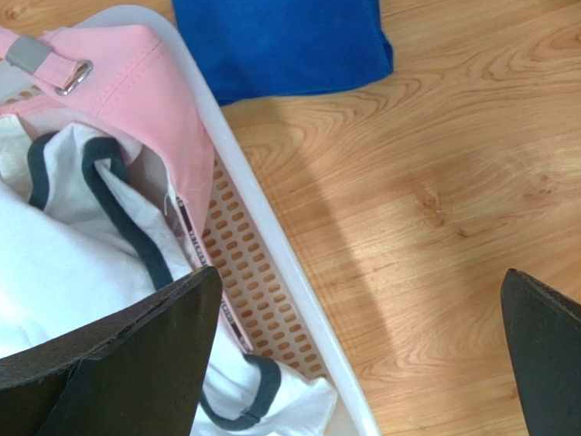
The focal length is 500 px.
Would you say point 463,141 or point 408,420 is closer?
point 463,141

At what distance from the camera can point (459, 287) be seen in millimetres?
399

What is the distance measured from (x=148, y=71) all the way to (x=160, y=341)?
216 millimetres

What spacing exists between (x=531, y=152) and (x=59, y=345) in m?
0.371

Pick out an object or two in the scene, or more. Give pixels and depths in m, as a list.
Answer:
- basket (323, 353): 0.320 m

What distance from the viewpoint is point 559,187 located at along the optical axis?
373 millimetres

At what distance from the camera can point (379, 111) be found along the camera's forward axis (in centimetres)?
40.0

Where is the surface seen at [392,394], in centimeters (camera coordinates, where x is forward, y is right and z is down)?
(42.1, 8.8, 15.1)

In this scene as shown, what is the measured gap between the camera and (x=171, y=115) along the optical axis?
0.296 metres

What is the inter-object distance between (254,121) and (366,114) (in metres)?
0.093

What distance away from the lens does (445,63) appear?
1.260ft

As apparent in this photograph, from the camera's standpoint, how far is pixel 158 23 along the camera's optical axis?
321mm

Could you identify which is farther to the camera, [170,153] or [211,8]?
[211,8]

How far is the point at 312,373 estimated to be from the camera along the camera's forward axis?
425 mm

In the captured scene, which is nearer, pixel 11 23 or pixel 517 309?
pixel 517 309

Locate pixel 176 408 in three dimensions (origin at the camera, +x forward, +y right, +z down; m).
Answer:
(0.119, -0.026, 0.043)

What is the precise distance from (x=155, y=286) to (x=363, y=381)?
0.621 feet

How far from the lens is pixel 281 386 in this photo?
0.363m
